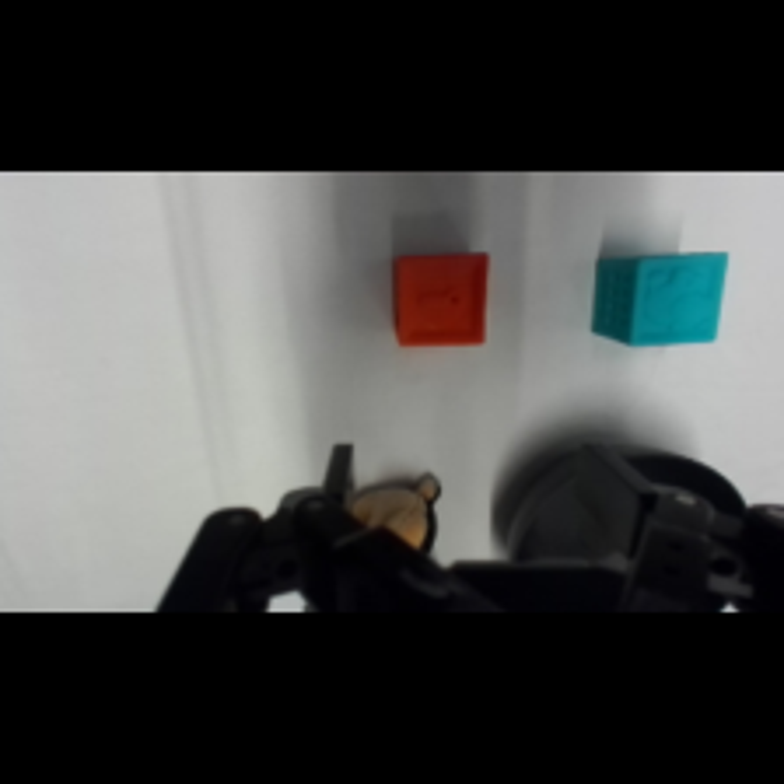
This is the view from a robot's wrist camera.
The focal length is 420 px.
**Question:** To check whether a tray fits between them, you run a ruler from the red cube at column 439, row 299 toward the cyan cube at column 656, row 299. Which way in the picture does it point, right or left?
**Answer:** right

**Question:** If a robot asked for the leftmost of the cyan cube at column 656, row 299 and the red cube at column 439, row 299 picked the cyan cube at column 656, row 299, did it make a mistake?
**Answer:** yes

